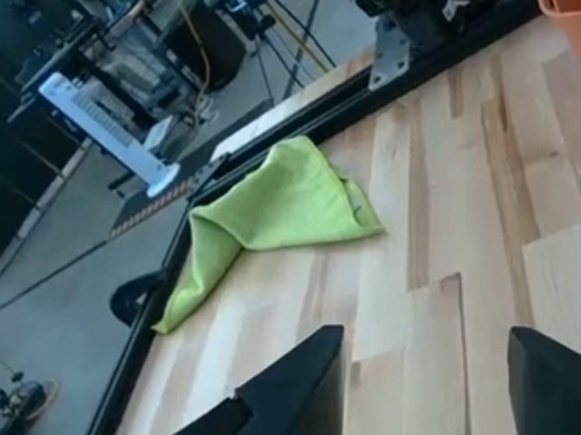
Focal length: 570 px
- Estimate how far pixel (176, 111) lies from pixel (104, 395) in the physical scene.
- I'd say 3804 mm.
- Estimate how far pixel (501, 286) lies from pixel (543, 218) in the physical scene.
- I'd say 54 mm.
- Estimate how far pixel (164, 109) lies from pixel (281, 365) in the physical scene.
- I'd say 4306 mm.
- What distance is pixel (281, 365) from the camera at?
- Roughly 86 mm.
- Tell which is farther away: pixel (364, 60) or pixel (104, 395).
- Pixel (364, 60), I'd say.
